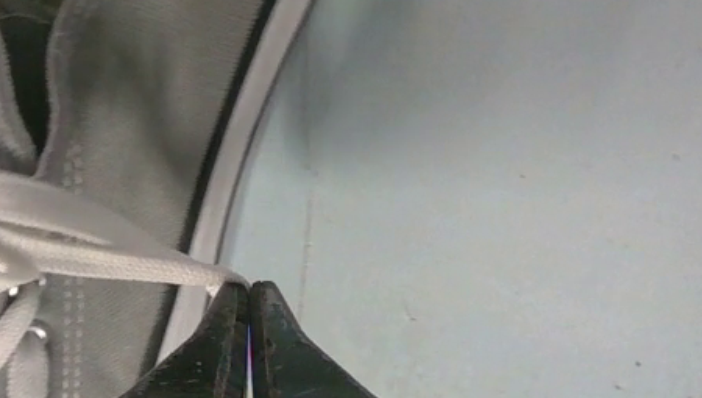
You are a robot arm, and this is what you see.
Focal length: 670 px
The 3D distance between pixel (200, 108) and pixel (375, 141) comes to 43 mm.
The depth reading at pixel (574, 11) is 142 mm.
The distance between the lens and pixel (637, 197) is 148 mm.
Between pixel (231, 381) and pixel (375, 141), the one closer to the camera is pixel (231, 381).
